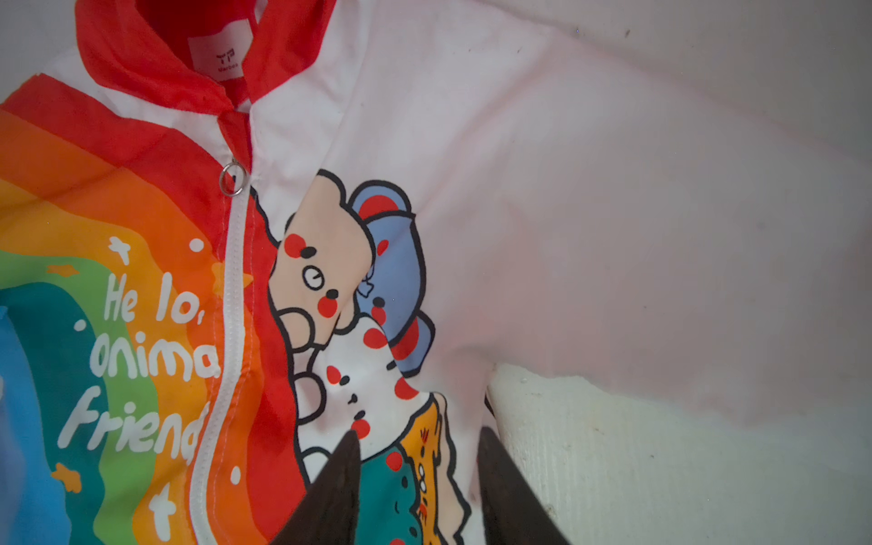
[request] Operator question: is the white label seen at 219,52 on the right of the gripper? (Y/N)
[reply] N
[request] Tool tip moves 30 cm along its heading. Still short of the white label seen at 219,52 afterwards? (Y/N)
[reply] N
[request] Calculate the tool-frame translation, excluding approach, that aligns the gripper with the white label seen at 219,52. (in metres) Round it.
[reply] The sideways and vertical offset from the gripper's axis to the white label seen at 219,52 is 0.13 m left and 0.12 m up.
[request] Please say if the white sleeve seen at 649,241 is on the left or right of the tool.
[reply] The white sleeve seen at 649,241? right.
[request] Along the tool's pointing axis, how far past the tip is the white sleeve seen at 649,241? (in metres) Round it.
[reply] Around 0.09 m forward.
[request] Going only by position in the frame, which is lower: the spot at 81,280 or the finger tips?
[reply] The finger tips are lower in the frame.
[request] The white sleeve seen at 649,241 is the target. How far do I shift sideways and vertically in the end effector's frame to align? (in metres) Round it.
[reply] Move the gripper 0.12 m right and 0.03 m up.
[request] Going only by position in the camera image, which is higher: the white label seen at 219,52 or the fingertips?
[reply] The white label seen at 219,52 is higher in the camera image.
